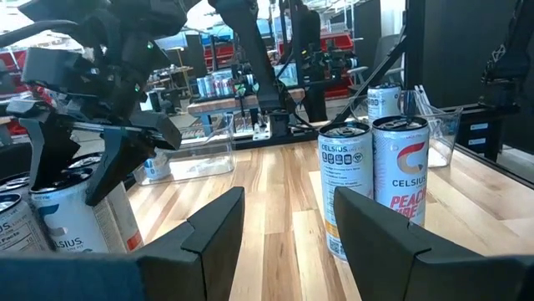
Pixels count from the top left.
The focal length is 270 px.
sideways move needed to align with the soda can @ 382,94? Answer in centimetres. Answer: 18.7cm to the right.
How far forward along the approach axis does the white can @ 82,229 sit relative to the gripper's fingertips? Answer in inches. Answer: ~4.9in.
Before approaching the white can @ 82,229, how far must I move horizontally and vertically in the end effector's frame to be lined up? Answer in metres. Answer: 0.195m to the left, 0.105m down.
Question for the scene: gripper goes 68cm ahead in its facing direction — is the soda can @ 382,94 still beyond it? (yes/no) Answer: No.
